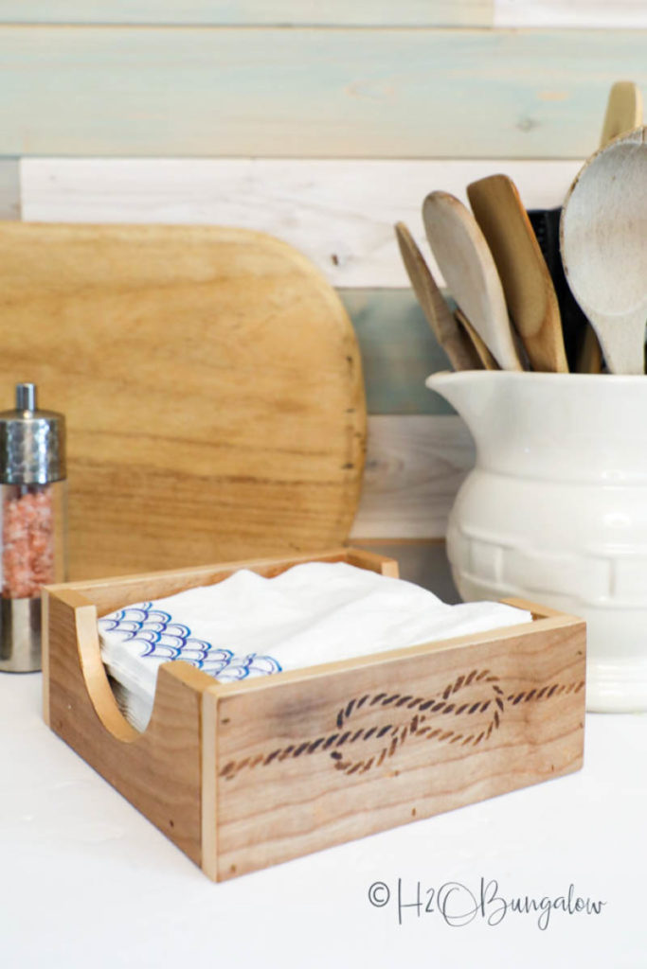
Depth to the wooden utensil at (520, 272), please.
Approximately 32.0 inches.
